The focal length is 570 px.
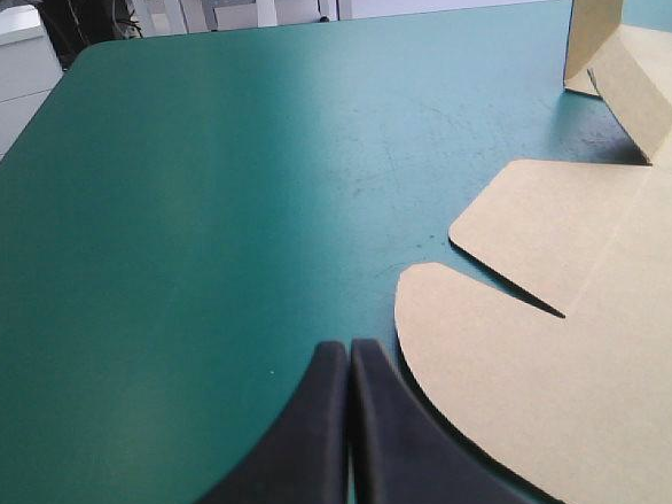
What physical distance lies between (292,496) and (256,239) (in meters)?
0.354

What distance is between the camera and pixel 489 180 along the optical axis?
0.445 metres

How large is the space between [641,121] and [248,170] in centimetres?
32.5

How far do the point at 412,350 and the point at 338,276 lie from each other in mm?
78

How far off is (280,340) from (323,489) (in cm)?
27.9

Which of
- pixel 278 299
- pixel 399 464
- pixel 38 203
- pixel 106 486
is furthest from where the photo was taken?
pixel 38 203

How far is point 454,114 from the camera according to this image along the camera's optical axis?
52.4 cm

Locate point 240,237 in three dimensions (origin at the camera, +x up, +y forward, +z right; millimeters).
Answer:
(11, 419, -71)

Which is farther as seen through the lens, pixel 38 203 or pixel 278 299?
pixel 38 203

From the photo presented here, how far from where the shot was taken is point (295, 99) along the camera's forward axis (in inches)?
22.60

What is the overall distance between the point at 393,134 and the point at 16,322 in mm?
327

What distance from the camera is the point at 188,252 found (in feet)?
1.348

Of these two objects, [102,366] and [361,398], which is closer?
[361,398]

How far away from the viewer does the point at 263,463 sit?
7.5 cm

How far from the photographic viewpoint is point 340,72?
0.610 meters

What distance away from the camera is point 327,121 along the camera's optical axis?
53.5cm

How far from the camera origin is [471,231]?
0.400 m

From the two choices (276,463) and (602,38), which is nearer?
(276,463)

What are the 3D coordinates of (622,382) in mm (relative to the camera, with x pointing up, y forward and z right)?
(-69, 303, 151)

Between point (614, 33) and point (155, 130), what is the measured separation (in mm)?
493

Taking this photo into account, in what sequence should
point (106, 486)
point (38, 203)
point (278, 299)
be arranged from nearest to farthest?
1. point (106, 486)
2. point (278, 299)
3. point (38, 203)

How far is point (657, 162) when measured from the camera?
44.1 centimetres

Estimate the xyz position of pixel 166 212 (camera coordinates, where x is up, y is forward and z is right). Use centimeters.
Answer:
(3.1, 44.8, -13.3)
